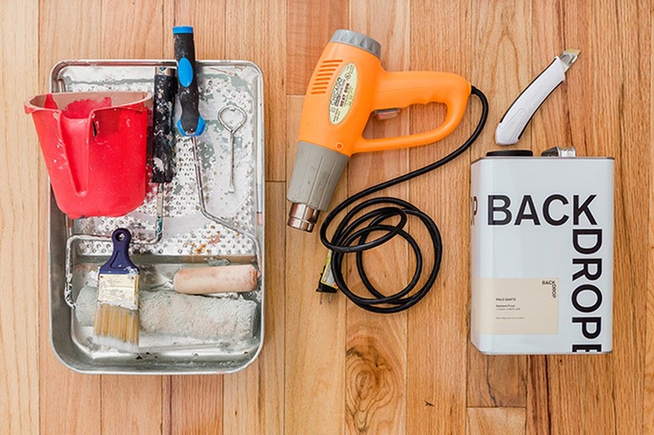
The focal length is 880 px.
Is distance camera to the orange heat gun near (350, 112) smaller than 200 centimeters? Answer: Yes.
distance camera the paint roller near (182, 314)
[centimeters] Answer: 112.6 centimeters.
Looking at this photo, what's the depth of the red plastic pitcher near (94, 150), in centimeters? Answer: 103.9 centimeters.
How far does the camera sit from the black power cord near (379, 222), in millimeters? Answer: 1163 millimeters.
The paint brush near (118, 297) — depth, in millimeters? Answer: 1110 millimeters.
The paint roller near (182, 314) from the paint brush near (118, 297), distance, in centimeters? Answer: 8.2 centimeters.
